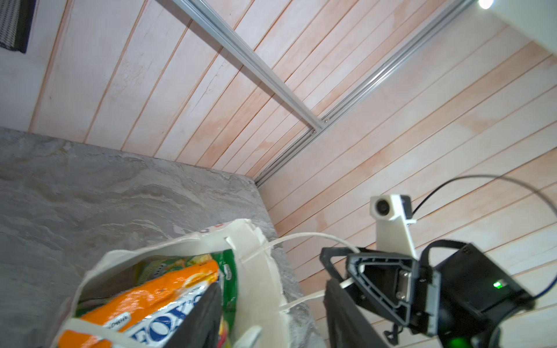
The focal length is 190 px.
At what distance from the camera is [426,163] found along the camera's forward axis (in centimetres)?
61.4

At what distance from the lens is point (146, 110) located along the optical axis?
0.44 metres

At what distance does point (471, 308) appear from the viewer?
0.18 m

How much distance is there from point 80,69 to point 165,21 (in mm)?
164

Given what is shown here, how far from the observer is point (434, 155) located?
0.61 meters

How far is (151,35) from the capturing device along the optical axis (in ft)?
1.14

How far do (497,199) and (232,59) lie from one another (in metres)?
0.77

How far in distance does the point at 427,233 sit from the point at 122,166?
0.87 metres

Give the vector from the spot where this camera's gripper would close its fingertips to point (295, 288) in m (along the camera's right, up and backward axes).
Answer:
(0.079, -0.320, -0.607)

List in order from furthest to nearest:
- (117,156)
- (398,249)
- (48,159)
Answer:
1. (117,156)
2. (48,159)
3. (398,249)

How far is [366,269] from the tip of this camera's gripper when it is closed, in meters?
0.15

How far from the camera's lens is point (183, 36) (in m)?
0.37

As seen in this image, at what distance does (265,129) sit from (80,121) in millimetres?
468

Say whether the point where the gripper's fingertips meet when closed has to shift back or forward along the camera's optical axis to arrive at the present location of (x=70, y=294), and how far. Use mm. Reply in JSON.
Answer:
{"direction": "forward", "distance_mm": 200}

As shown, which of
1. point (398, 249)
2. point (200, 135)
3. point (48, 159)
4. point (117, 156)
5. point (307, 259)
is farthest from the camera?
point (307, 259)

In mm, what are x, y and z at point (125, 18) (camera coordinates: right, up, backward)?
(-241, 243, -316)

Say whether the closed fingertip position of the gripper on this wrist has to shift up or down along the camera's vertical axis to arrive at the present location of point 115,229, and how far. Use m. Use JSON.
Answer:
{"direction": "down", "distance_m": 0.044}

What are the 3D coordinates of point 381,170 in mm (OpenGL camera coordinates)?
(372, 26, -676)

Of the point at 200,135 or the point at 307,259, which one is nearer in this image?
the point at 200,135

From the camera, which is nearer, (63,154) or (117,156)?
(63,154)

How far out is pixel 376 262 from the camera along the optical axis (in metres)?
0.20

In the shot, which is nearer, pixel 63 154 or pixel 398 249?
pixel 398 249

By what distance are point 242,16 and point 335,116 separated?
1.567 feet

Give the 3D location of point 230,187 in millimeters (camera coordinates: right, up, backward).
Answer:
(-163, -32, -731)

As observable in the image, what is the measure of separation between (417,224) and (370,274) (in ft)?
1.79

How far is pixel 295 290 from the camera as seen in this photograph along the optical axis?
0.69m

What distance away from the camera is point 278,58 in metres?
0.50
